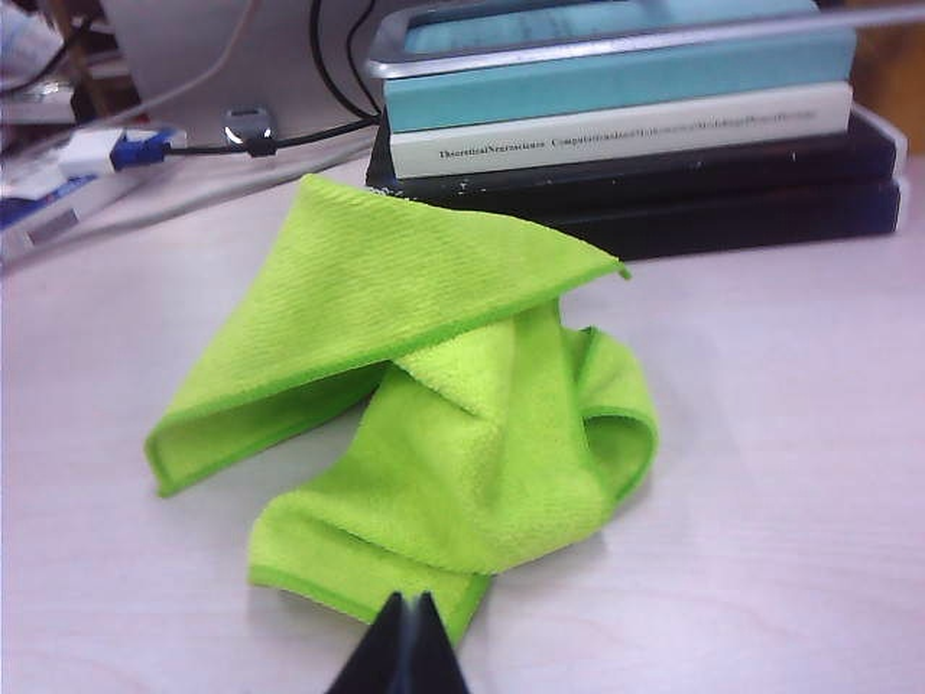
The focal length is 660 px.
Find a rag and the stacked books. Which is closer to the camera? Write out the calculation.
Rag: pixel (432, 404), depth: about 21.9 cm
Stacked books: pixel (623, 116), depth: about 35.9 cm
Compare the depths: 21.9 < 35.9
Answer: rag
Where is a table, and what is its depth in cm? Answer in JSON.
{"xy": [779, 477], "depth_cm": 24.1}
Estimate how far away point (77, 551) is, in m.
0.254
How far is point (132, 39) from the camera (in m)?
0.553
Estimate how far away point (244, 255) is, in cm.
42.8
